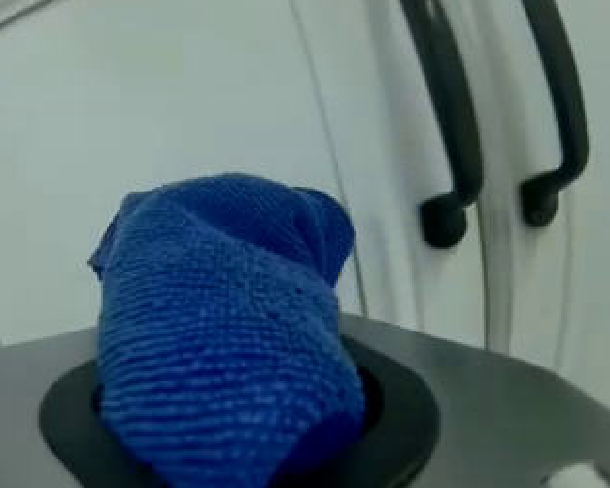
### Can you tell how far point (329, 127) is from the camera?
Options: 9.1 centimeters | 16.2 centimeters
9.1 centimeters

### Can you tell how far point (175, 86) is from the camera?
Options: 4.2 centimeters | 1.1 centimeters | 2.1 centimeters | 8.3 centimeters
8.3 centimeters

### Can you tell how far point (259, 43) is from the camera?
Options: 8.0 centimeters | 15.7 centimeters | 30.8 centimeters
8.0 centimeters

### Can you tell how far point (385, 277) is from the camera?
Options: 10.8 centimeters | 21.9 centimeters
10.8 centimeters

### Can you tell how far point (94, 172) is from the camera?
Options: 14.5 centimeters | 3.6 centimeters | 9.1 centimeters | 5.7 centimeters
9.1 centimeters

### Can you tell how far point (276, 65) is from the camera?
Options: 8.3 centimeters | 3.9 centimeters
8.3 centimeters

